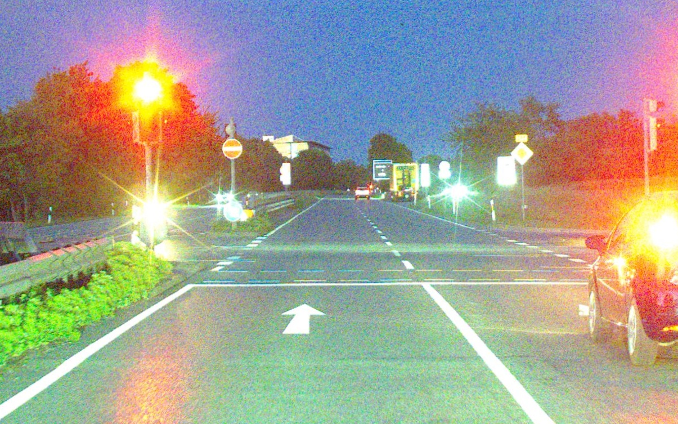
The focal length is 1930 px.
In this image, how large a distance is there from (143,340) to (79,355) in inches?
52.3

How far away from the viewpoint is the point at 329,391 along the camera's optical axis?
46.6ft

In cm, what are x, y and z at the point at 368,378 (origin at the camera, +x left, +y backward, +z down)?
(-23, -1521, 130)

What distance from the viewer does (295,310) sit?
22.8 metres

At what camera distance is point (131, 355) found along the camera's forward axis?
55.9 feet

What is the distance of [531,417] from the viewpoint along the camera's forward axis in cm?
1263

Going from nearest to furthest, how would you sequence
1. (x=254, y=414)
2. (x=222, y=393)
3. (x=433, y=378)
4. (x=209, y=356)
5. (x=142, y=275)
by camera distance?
1. (x=254, y=414)
2. (x=222, y=393)
3. (x=433, y=378)
4. (x=209, y=356)
5. (x=142, y=275)

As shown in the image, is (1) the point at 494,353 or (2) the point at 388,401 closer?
(2) the point at 388,401

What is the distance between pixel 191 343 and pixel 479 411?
5.91m

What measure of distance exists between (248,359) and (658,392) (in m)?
3.97

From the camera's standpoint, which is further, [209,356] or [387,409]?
[209,356]

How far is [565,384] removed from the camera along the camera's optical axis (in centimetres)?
1469

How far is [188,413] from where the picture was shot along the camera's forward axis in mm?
12977

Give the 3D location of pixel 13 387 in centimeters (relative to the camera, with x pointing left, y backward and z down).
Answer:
(245, -1448, 131)

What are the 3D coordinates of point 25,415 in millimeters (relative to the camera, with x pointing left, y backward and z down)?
(2083, -12827, 1341)

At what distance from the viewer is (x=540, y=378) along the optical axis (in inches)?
597

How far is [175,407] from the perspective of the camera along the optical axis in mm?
13288

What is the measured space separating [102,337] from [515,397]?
6.49 meters

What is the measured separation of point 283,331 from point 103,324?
2.00 m

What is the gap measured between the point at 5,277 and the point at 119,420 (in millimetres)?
5568

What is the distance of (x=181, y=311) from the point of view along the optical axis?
2273 centimetres

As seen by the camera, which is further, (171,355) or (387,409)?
(171,355)

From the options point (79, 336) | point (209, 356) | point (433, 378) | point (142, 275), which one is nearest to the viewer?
point (433, 378)
